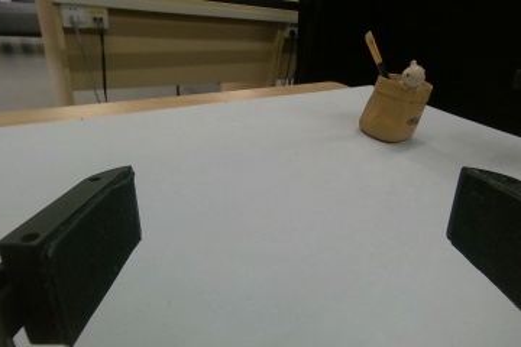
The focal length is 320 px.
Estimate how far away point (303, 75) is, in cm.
165.8
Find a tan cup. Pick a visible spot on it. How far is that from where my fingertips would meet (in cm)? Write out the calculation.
Where the fingertips would meet: at (288, 179), depth ≈ 11.2 cm
Tan cup: at (391, 114), depth ≈ 41.1 cm
Ahead = object depth - fingertip depth = 41.1 - 11.2 = 29.9 cm
Right of the fingertips ≈ 16.3 cm
Down from the fingertips ≈ -7.9 cm
Distance = √(ahead² + right² + down²) = √(29.9² + 16.3² + (-7.9)²) = 35.0 cm
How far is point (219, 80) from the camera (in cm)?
182.5
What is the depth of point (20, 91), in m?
2.182
